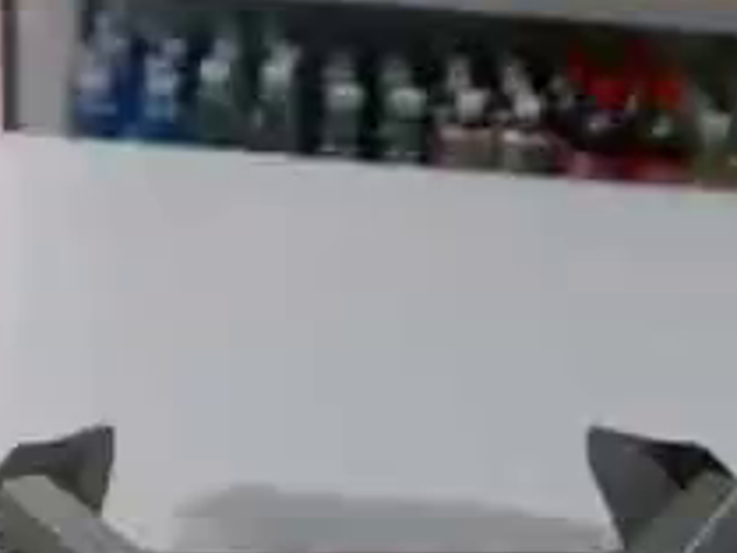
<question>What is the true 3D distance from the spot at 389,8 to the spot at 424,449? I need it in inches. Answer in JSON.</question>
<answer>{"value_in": 47.4}</answer>
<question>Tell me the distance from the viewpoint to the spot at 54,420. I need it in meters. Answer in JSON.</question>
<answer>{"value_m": 0.365}</answer>
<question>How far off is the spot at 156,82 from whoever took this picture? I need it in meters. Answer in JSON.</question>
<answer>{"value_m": 1.328}</answer>
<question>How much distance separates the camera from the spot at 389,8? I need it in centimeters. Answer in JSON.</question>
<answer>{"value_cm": 150.8}</answer>
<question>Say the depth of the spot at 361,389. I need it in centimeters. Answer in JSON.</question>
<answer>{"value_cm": 40.1}</answer>
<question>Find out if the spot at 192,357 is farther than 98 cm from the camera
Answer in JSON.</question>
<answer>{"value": false}</answer>
